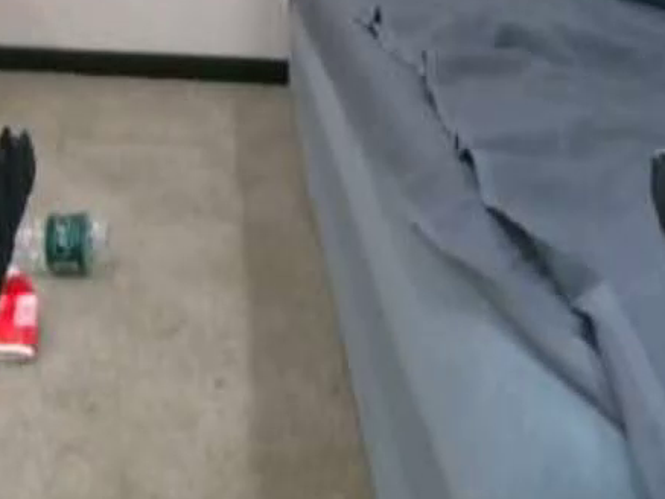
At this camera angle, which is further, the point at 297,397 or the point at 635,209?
the point at 297,397

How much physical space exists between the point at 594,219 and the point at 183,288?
2.280 ft

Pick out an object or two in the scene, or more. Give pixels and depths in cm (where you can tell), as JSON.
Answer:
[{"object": "red-white snack packet", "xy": [11, 318]}, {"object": "green label", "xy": [63, 241], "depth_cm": 101.3}]

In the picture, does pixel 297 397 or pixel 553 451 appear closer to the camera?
pixel 553 451

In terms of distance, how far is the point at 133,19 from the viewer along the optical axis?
5.640 feet

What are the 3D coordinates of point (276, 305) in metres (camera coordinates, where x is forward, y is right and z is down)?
(1.052, -0.081, 0.057)

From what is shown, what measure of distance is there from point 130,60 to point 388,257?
1349mm

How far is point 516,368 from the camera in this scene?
390mm

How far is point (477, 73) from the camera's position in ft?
2.34

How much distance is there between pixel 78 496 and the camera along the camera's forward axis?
0.73 m

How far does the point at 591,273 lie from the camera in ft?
1.32

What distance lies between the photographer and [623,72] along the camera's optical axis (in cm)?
77.5

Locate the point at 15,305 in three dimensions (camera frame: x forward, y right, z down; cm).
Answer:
(90.8, -39.8, 5.2)

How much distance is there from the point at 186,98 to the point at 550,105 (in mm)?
1168

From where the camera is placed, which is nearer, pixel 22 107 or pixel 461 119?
pixel 461 119

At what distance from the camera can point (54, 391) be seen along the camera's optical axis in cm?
84.7

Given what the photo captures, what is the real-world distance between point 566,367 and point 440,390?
0.305 ft

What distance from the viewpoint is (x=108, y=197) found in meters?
1.25
